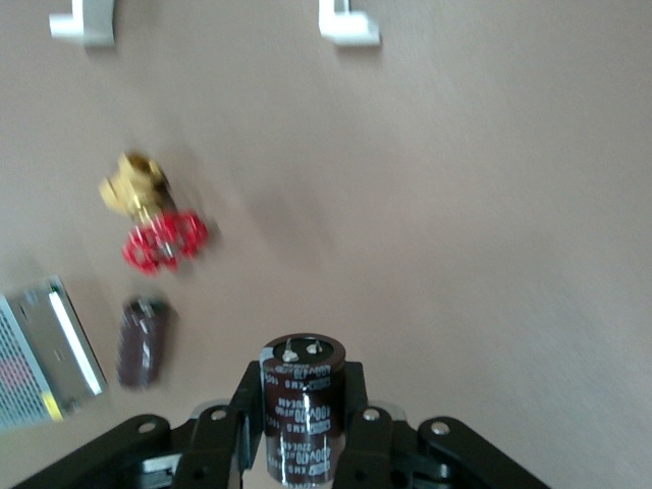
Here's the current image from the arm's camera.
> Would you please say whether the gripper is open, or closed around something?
Closed around an object
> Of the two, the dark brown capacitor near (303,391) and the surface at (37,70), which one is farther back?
the surface at (37,70)
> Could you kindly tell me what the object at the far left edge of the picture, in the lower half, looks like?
A metal box with a perforated side
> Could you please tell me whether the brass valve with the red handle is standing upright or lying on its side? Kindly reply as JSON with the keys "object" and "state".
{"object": "brass valve with red handle", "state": "lying on its side"}
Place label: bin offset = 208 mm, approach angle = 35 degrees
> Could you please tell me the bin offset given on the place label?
208 mm
